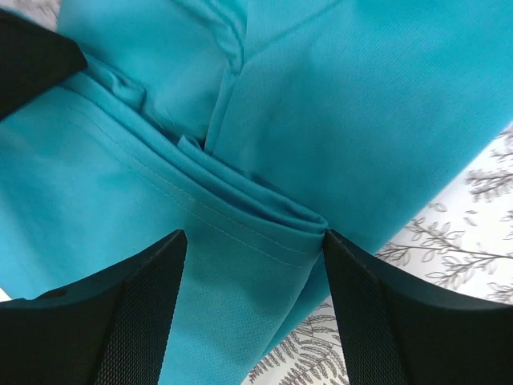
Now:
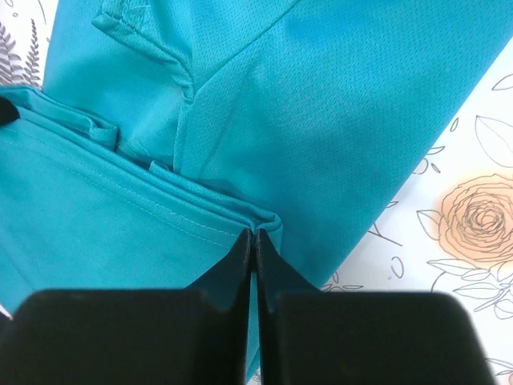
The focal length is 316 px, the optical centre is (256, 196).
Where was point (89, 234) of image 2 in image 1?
out of view
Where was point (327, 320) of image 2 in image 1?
on the gripper
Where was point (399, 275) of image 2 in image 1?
out of view
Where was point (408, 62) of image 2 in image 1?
out of view
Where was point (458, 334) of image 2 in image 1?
on the gripper
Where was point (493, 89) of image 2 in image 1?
out of view
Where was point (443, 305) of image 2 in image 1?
on the gripper
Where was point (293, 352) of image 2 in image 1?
on the gripper
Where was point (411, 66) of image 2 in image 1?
out of view
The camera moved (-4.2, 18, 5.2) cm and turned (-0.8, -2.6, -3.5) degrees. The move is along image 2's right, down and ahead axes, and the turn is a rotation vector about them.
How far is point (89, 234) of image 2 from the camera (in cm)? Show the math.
Same point in image 1: out of view, so can't triangulate
Depth by eye ≈ 18.1 cm
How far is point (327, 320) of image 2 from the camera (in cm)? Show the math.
Same point in image 1: it moves with the camera, so can't triangulate
Depth by eye ≈ 3.2 cm
